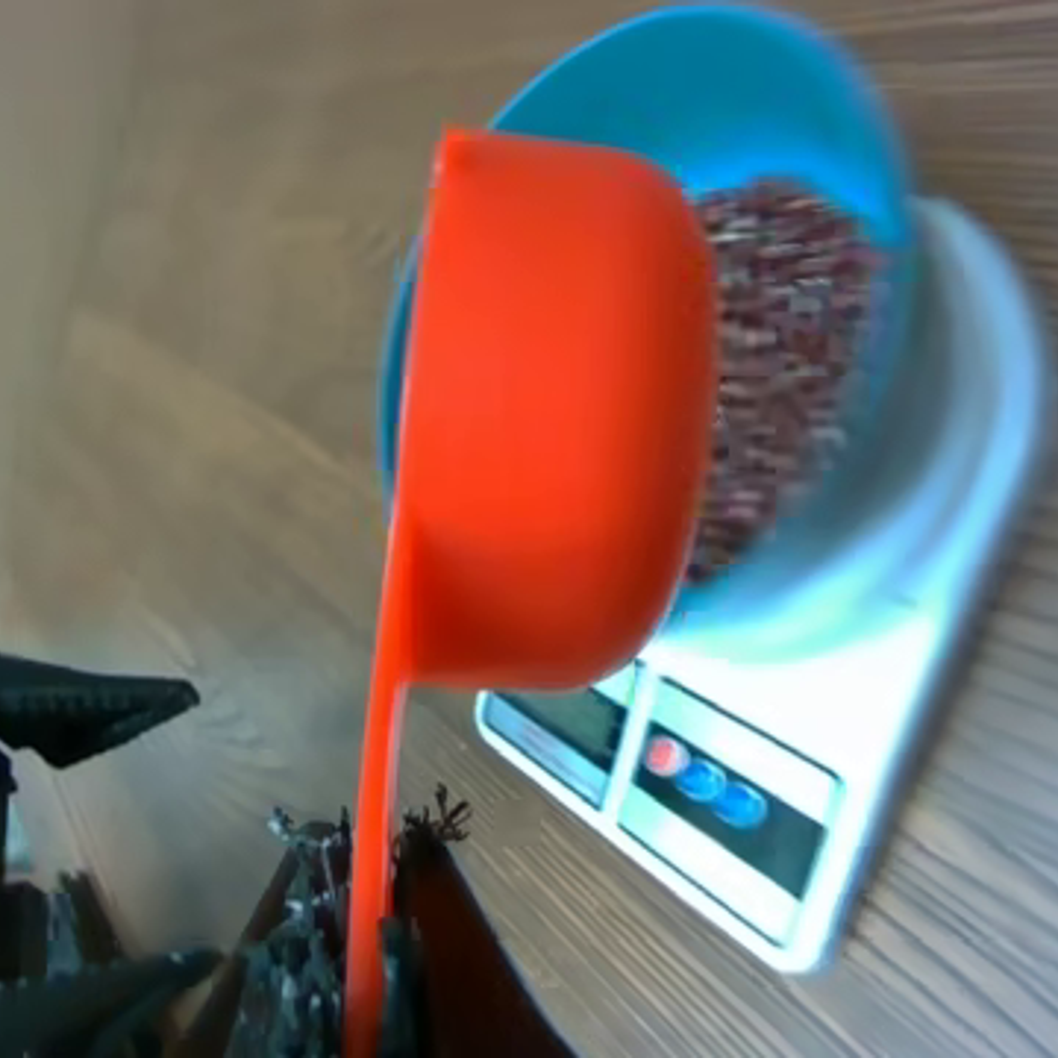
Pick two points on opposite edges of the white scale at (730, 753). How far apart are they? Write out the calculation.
Actual size ≈ 18.3 cm
Edges: (630, 853), (1053, 379)
Size in pixels = √((1053 − 630)² + (853 − 379)²) = 635 px
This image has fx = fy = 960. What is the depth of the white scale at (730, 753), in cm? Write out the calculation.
Depth = focal length × actual size / size in pixels = 960 × 18.3 / 635 = 27.7 cm
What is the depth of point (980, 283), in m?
0.24
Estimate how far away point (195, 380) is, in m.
0.68
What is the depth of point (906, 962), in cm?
25.4
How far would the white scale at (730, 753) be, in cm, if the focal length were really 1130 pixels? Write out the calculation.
Depth = focal length × actual size / size in pixels = 1130 × 18.3 / 635 = 32.6 cm
